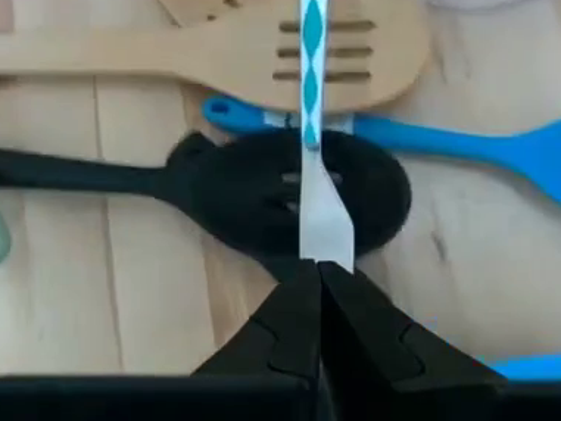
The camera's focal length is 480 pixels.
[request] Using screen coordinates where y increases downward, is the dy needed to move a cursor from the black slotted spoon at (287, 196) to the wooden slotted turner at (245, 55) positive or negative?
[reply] Negative
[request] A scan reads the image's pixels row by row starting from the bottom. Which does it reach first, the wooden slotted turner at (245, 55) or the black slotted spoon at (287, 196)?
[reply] The black slotted spoon
